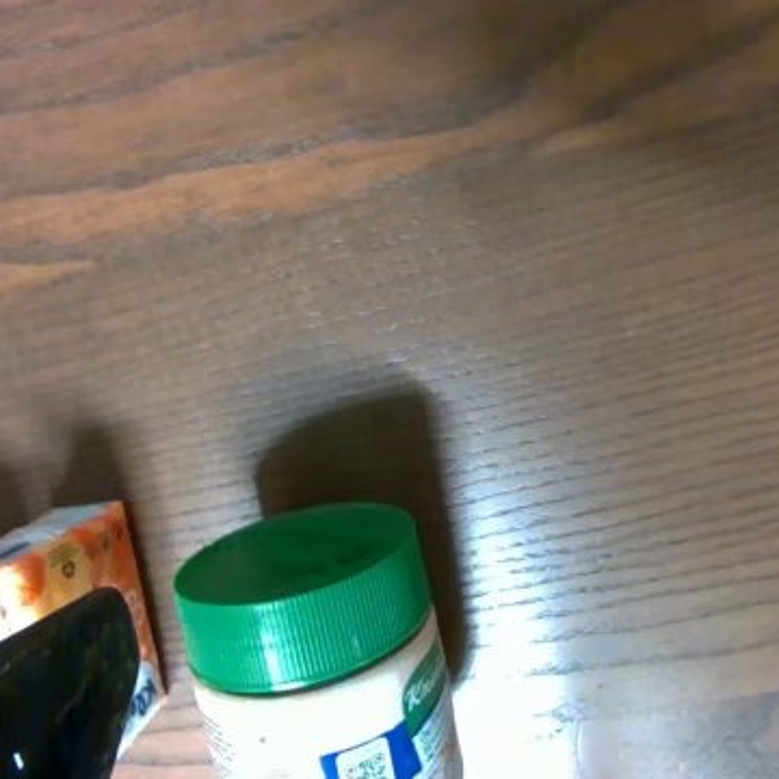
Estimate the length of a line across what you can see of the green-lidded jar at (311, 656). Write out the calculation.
Physical span ≈ 6.0 cm
Edge pixels: (194, 679), (436, 632)
Span in pixels = √((436 − 194)² + (679 − 632)²) = 247 px
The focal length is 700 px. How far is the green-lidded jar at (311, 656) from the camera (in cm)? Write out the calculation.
Distance = focal length × physical span / span in pixels = 700 × 6.0 / 247 = 17.0 cm
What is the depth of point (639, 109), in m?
0.197
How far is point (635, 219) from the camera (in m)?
0.202
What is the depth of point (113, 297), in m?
0.217
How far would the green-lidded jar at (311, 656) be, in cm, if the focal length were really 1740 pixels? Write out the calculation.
Distance = focal length × physical span / span in pixels = 1740 × 6.0 / 247 = 42.3 cm
